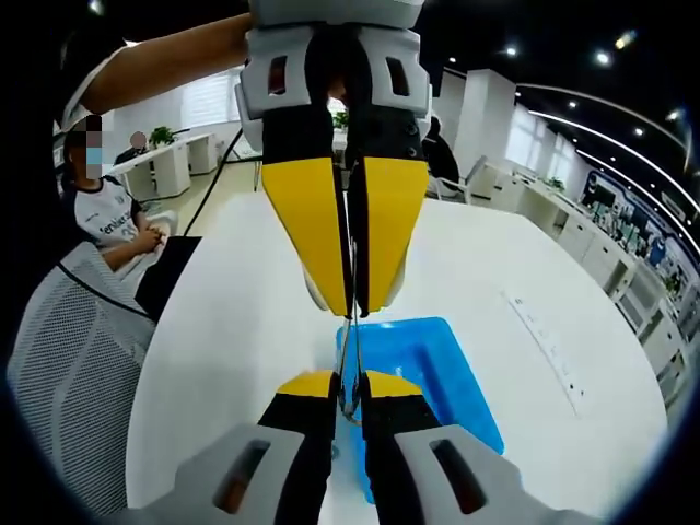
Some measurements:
Looking at this photo, what's the depth of the surface at (161, 251)?

62.4 centimeters

Estimate the real-world distance between the surface at (340, 243) and the surface at (223, 97).

482.0 centimeters

Say which is nearer to the lens: the surface at (218, 396) or the surface at (202, 127).

The surface at (218, 396)

Which is closer: the surface at (223, 97), the surface at (340, 243)?

The surface at (340, 243)

I'd like the distance from the camera to the surface at (513, 119).

307.1 centimeters

